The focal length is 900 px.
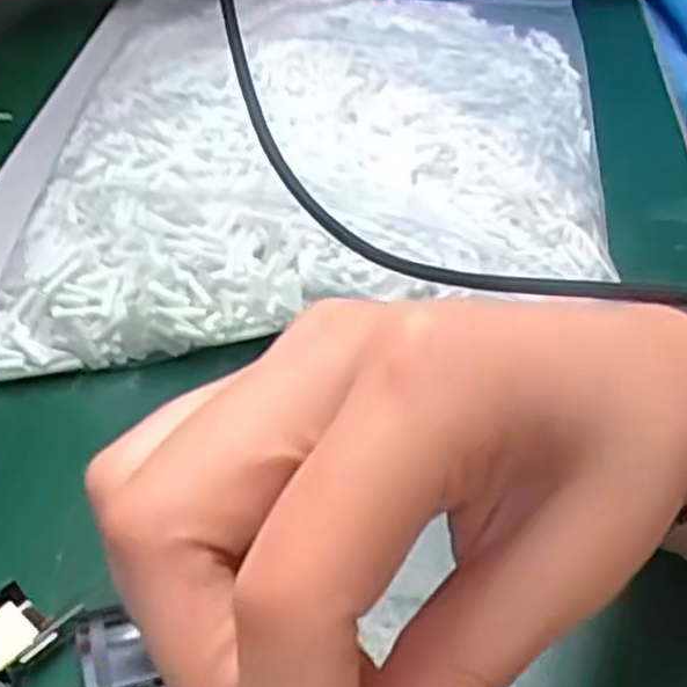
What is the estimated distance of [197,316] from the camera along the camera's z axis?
1.460 ft

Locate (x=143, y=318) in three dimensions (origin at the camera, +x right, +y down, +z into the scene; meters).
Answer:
(-0.097, -0.012, 0.436)

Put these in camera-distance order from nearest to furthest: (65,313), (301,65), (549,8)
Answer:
1. (65,313)
2. (301,65)
3. (549,8)

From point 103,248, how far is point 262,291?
0.276 ft

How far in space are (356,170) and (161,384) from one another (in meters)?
0.162

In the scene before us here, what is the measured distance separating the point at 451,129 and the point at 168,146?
16.2 centimetres

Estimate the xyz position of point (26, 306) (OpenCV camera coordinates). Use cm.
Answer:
(-15.5, -1.8, 44.3)

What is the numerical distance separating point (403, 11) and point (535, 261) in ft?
0.989

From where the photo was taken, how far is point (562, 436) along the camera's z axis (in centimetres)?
13.1

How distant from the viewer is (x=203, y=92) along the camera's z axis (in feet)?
1.796

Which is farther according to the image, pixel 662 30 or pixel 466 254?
pixel 662 30

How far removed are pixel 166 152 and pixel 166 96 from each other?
0.230 ft

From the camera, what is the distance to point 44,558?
0.368m

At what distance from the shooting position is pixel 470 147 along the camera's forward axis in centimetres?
51.4

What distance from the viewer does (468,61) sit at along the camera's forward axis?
0.586m

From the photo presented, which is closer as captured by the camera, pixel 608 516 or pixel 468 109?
pixel 608 516

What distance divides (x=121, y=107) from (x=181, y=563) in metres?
0.493

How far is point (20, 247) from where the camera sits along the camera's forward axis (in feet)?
1.545

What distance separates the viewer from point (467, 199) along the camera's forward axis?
0.488m

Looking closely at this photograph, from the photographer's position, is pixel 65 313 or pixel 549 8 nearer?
pixel 65 313

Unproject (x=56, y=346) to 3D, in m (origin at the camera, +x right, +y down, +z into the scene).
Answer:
(-0.139, 0.002, 0.439)

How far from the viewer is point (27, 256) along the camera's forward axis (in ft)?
1.514

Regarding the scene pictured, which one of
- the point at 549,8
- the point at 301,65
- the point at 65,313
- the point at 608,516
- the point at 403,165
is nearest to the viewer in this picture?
the point at 608,516
